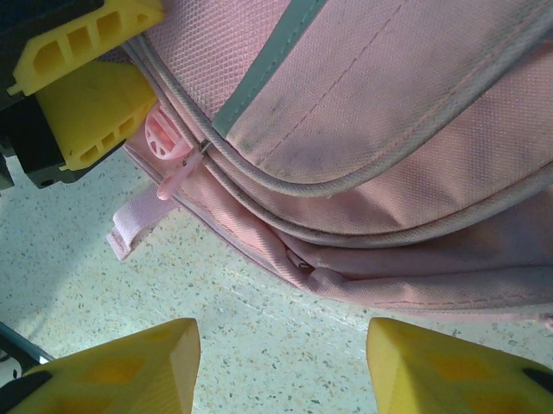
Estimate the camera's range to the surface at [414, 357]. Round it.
3in
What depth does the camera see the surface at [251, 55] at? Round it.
5in
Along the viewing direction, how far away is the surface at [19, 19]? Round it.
3in
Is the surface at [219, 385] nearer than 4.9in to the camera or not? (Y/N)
N
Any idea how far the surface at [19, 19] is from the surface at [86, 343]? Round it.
12in
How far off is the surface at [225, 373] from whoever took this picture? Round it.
10in
